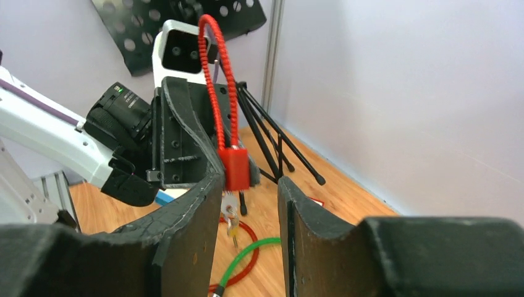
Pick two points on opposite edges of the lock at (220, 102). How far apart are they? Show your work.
Physical size ≈ 2.4 cm
Opposite edges: (211, 104), (237, 99)
Size in pixels = √((237 - 211)² + (104 - 99)²) = 26 px
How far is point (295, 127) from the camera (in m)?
1.011
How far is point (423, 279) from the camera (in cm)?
3.0
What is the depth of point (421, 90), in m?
0.618
